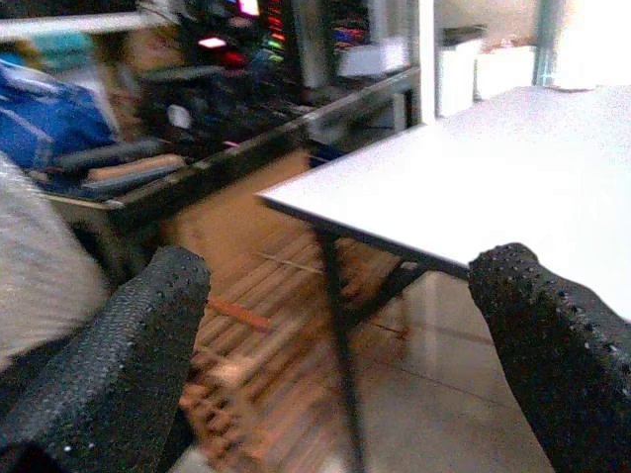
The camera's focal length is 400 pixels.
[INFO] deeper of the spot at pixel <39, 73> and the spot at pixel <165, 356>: the spot at pixel <39, 73>
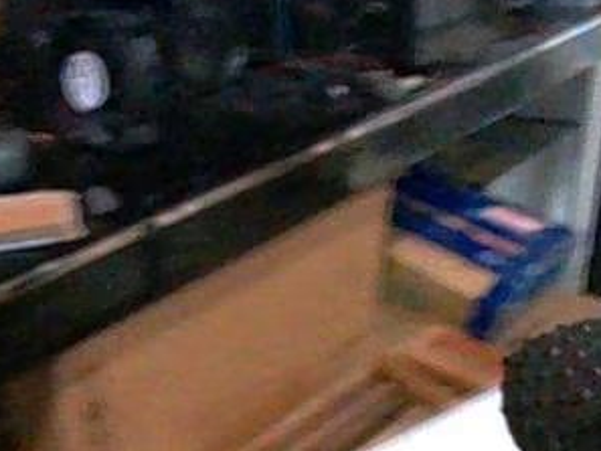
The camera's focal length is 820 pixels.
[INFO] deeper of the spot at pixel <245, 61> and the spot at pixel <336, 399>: the spot at pixel <245, 61>
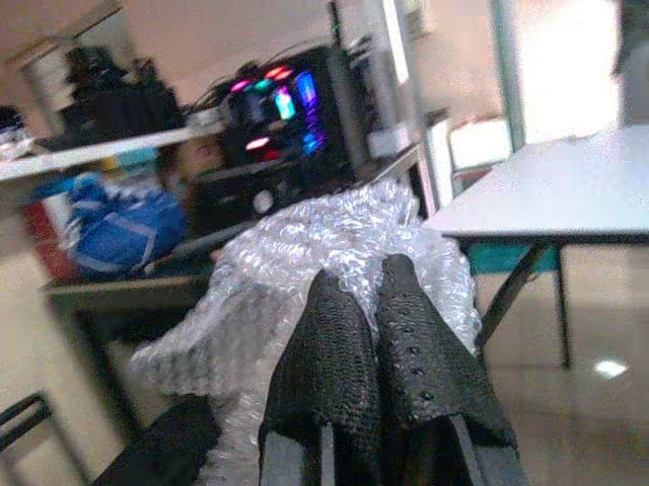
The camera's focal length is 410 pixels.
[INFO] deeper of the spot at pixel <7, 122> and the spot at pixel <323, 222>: the spot at pixel <7, 122>
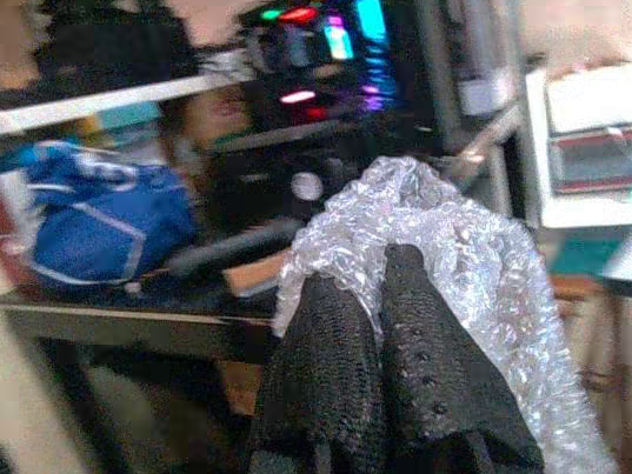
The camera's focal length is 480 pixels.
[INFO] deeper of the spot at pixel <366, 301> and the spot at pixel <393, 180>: the spot at pixel <393, 180>
